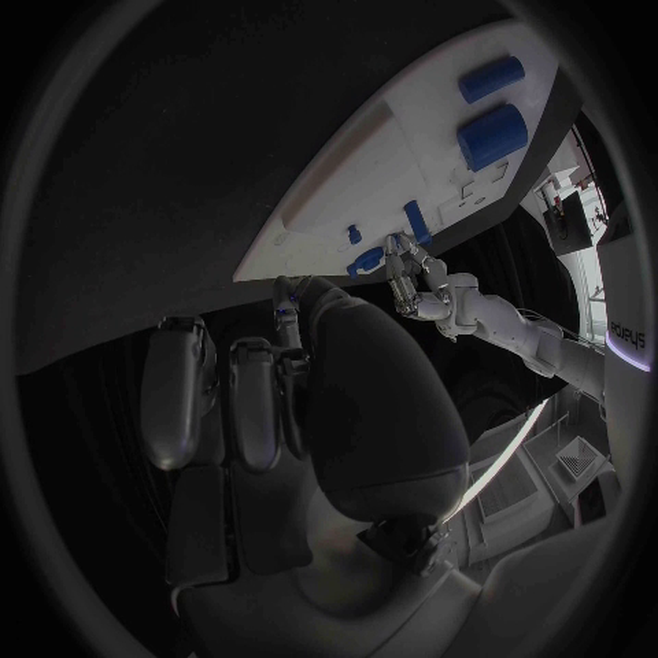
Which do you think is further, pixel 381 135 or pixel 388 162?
pixel 388 162

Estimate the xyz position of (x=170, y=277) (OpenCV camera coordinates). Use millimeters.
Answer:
(-159, -42, 149)

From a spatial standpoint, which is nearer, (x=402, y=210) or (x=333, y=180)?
(x=333, y=180)

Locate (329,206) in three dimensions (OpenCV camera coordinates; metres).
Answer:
(0.004, -0.078, 0.135)

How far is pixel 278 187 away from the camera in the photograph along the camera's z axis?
0.409ft

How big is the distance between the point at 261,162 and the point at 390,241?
246mm

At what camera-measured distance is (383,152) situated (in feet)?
0.33

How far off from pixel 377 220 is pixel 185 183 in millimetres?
183

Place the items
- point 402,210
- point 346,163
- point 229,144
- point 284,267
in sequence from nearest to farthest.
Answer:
point 229,144 → point 346,163 → point 402,210 → point 284,267

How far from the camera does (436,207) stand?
0.23m

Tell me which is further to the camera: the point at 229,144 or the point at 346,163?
the point at 346,163

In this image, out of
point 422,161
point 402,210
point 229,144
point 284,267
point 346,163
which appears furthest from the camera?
point 284,267

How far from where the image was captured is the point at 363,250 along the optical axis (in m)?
0.31

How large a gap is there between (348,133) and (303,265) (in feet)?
0.60

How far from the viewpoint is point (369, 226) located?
7.87 inches

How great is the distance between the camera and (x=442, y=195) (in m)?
0.20

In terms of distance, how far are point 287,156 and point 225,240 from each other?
0.282ft

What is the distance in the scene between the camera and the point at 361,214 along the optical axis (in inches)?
6.52

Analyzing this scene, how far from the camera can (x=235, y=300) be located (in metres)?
0.28

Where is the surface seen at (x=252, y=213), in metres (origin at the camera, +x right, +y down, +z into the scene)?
(-0.060, -0.078, 0.137)

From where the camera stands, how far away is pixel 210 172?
85 millimetres

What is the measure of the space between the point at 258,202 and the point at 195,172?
56 millimetres

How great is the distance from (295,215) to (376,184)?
69mm
